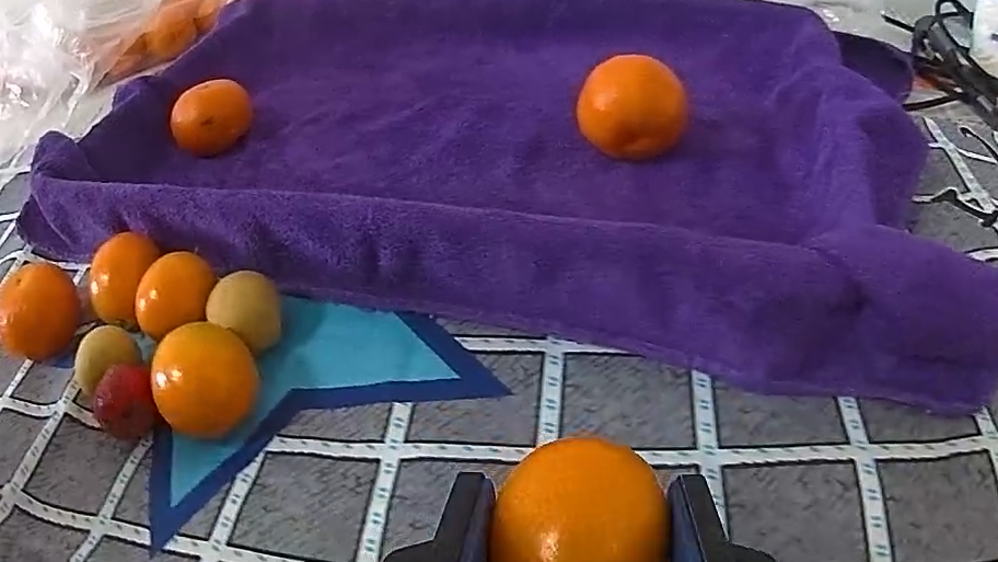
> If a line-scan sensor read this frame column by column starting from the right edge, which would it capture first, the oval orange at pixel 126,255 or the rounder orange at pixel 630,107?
the rounder orange
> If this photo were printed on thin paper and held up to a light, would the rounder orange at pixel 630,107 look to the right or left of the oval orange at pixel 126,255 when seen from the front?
right
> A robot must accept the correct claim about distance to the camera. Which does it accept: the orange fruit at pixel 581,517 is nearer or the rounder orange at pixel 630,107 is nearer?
the orange fruit is nearer
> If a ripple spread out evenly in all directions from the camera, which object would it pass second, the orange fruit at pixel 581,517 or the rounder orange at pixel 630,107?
the rounder orange
